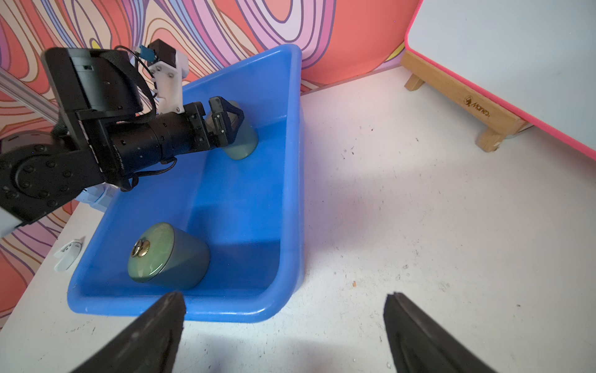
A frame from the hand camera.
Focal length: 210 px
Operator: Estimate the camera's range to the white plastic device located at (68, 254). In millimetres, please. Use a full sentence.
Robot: The white plastic device located at (68, 254) sits 498 mm from the camera.
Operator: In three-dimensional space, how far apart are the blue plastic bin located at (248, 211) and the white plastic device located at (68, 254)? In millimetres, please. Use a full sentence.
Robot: The Euclidean distance from the blue plastic bin located at (248, 211) to the white plastic device located at (68, 254) measures 481 mm.
